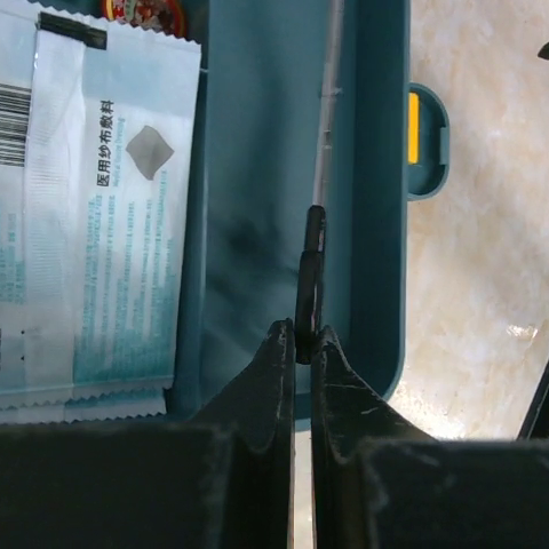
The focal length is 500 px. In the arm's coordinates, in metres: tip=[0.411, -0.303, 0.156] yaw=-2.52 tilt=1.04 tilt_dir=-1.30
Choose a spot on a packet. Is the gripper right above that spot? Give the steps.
Packet: pixel (72, 217)
Going straight down, the gripper lands at: (259, 334)
Error right in the image ≈ -0.063 m
Error up in the image ≈ 0.033 m
Image right, in the arm's axes = (cos(yaw), sin(yaw)) = (cos(-2.52), sin(-2.52)) = (-0.813, -0.582)
Image up, in the arm's axes = (-sin(yaw), cos(yaw)) = (0.582, -0.813)
Move = error right × image right + error up × image up = -0.063 × (-0.813, -0.582) + 0.033 × (0.582, -0.813) = (0.070, 0.010) m
New position = tip + move = (0.411, -0.303) + (0.070, 0.010) = (0.481, -0.293) m
Distance to move = √(0.070² + 0.010²) = 0.071 m
Lined up (within 0.02 m)? 0.071 ≥ 0.02, so no
